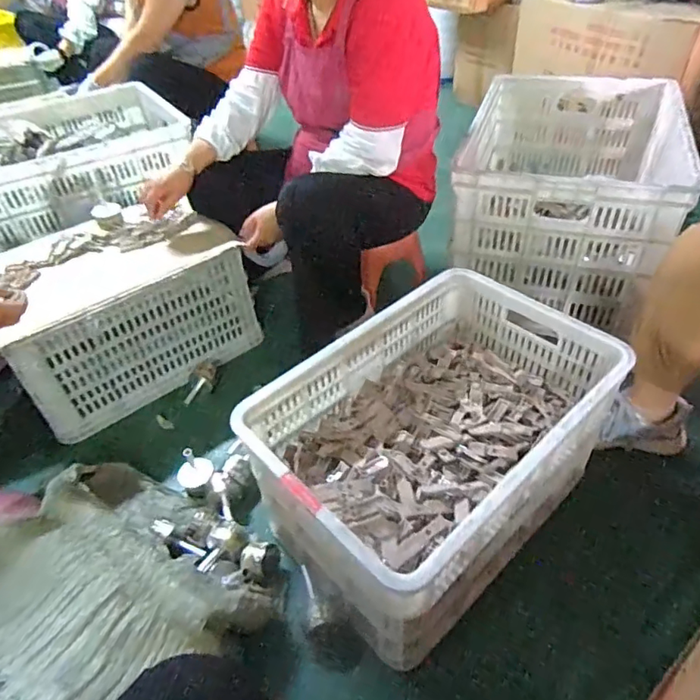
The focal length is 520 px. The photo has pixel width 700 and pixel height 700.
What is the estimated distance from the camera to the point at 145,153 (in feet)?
4.607

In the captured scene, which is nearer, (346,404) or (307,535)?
(307,535)

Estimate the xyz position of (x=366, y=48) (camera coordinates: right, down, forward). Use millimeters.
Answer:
(32, -586, 1000)

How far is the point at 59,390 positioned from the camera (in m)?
1.050

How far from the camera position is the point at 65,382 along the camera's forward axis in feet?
3.436

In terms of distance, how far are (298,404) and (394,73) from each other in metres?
0.682

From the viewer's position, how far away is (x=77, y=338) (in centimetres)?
102.8

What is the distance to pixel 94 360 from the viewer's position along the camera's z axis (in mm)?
1070

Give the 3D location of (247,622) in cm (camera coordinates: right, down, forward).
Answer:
(-14.7, 38.9, 73.7)

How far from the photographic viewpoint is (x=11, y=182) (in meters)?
1.283

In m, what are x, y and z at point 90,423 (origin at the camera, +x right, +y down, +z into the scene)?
(-0.560, 0.160, 1.113)

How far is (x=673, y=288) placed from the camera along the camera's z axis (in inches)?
31.59

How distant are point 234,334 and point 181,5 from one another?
52.10 inches

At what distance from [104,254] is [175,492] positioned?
55.8cm

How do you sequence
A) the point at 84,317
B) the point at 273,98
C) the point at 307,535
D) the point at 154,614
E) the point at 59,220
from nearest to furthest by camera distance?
the point at 154,614
the point at 307,535
the point at 84,317
the point at 273,98
the point at 59,220

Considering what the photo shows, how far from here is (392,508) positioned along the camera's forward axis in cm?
72.4

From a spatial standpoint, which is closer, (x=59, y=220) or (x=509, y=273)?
(x=509, y=273)

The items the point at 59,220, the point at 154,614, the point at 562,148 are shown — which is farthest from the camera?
the point at 562,148

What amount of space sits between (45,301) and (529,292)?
3.593 feet

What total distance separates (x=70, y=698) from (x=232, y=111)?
3.616 feet

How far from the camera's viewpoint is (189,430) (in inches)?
49.83

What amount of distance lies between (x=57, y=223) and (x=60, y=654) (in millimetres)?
1102

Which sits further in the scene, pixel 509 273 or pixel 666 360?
pixel 509 273
